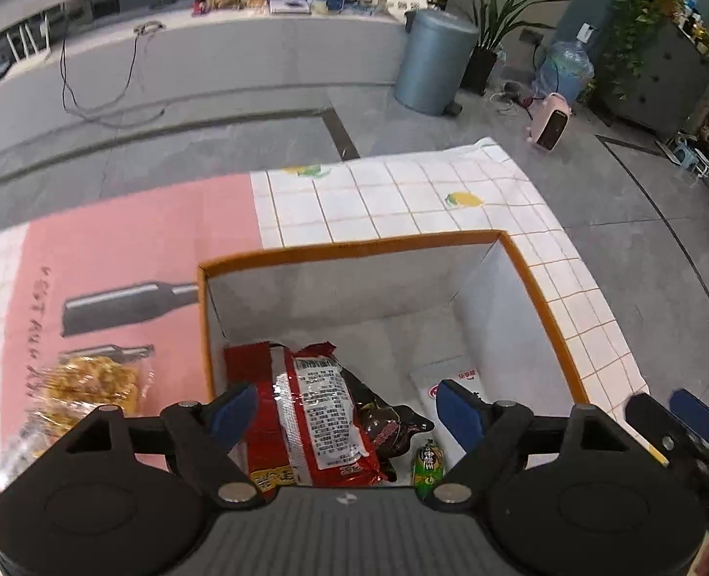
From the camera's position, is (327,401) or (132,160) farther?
(132,160)

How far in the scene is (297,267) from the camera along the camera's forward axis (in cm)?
22.2

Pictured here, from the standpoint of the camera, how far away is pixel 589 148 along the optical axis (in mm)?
1533

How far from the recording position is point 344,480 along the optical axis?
0.675ft

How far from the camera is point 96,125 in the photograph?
40.35 inches

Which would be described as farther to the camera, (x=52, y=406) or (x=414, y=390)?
(x=414, y=390)

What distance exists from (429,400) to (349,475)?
0.105m

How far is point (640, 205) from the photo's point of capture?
1.378 meters

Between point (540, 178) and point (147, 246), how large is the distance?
4.439 feet

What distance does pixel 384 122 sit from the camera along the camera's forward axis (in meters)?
1.227

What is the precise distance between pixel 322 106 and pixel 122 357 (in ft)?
3.947

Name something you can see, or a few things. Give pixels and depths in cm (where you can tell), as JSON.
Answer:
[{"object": "white packet", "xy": [445, 372]}, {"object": "orange-rimmed box", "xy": [349, 252], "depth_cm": 22.6}, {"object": "red snack bag", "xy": [313, 413], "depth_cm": 22.9}, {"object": "dark packet", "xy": [384, 422], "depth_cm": 24.8}, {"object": "small green packet", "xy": [426, 462], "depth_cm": 25.2}]

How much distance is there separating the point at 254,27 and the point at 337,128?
1.630 feet

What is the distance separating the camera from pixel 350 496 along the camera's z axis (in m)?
0.059

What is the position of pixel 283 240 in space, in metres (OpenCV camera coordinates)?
(-0.070, -0.047, 0.355)

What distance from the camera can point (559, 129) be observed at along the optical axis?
4.050 ft

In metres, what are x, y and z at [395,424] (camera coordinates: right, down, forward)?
(0.030, 0.097, 0.248)
